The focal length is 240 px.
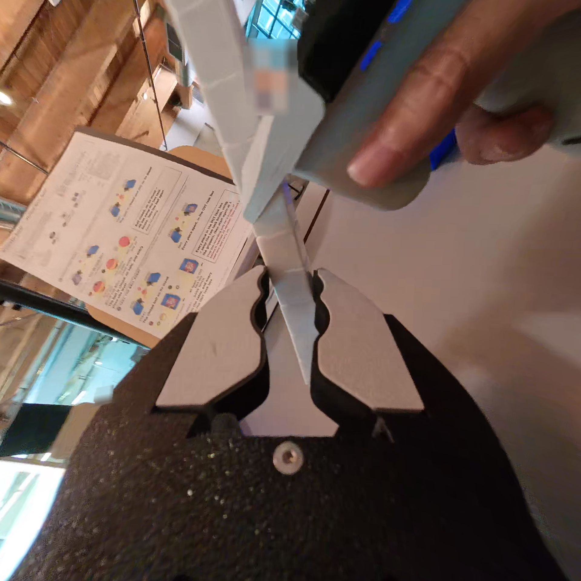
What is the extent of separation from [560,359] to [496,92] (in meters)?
0.12

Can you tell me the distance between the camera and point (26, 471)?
4.68m

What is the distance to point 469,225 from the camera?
0.19 meters

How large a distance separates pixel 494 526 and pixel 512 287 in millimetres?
147

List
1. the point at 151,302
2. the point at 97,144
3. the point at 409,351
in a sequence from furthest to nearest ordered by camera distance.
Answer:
the point at 97,144, the point at 151,302, the point at 409,351

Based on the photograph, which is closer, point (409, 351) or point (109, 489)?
point (109, 489)

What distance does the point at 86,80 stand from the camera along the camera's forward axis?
333.9 centimetres

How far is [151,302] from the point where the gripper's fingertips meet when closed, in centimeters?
33.8

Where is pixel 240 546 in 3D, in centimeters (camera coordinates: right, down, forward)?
(-0.8, 4.1, 3.9)

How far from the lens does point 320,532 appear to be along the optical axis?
0.131 feet

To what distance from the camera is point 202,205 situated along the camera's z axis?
1.371ft

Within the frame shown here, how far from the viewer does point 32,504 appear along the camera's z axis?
161.15 inches

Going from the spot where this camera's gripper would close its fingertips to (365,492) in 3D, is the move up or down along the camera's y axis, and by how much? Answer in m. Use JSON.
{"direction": "down", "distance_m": 0.047}

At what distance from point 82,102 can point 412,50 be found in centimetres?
507.1

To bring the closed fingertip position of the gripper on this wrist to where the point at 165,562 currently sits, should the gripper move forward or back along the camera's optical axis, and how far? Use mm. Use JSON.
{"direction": "back", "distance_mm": 106}

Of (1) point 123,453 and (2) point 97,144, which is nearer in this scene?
(1) point 123,453

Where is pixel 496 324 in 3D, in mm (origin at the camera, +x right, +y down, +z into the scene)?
(120, 20, 143)

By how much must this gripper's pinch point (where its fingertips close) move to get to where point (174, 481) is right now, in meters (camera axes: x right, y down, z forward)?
(-0.021, 0.046, -0.097)

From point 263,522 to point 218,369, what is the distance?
3.8 centimetres

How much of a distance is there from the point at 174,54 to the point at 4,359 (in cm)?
681.2

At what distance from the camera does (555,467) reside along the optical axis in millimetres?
102

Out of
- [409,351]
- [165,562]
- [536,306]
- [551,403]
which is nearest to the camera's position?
[165,562]

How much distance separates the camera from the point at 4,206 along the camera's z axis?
8.115 feet

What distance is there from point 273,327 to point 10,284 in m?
0.73

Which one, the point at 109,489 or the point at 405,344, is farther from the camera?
the point at 405,344

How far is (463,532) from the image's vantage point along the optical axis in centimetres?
4.0

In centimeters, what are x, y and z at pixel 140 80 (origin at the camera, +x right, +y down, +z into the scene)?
(-279.9, -392.0, 456.0)
